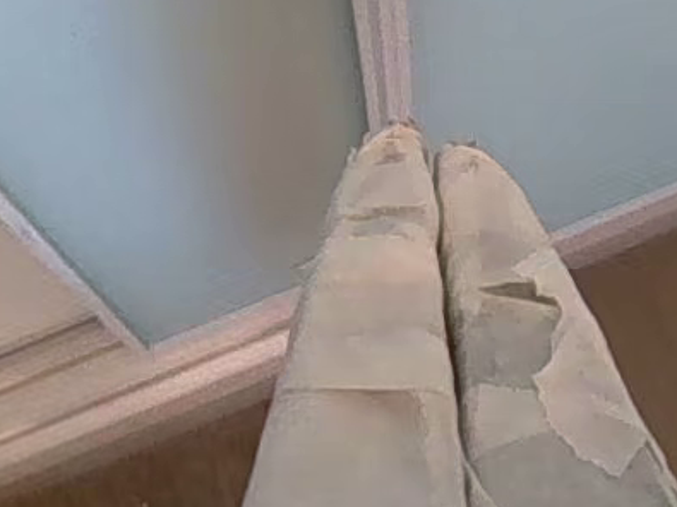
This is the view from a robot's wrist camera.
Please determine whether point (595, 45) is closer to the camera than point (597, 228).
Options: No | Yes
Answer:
Yes
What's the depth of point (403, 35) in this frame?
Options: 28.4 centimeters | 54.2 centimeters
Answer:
54.2 centimeters
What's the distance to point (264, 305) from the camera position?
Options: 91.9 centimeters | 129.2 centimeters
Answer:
91.9 centimeters
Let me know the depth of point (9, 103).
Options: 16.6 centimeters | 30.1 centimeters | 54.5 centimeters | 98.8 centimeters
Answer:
54.5 centimeters
